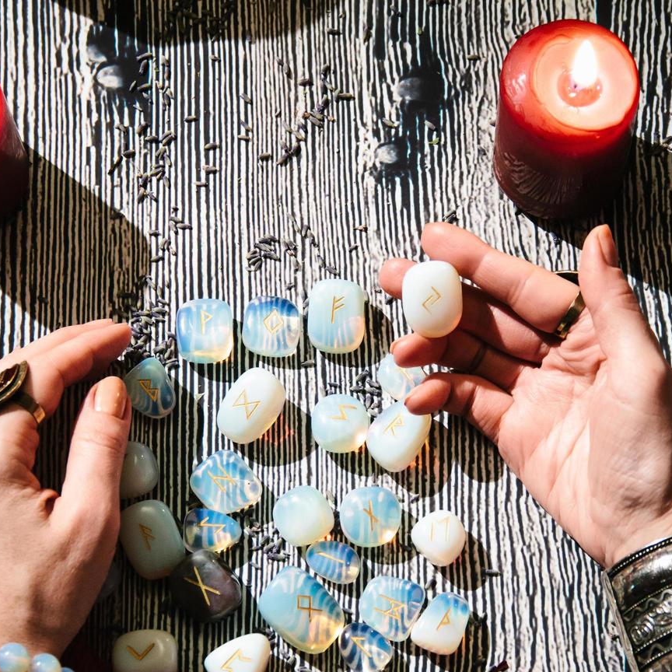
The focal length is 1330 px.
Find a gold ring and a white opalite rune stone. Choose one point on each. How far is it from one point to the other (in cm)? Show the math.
Gold ring: pixel (5, 396), depth ≈ 51.4 cm
White opalite rune stone: pixel (432, 299), depth ≈ 53.9 cm
Offset in the image plane ≈ 17.1 cm
Depth offset = 53.9 - 51.4 = 2.5 cm
Distance = √(offset in the image plane² + depth offset²) = √(17.1² + 2.5²) = 17.3 cm
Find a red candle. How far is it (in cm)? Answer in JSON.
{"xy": [564, 118], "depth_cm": 54.8}
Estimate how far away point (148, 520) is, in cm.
54.8
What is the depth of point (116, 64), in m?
0.616
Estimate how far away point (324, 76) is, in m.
0.614
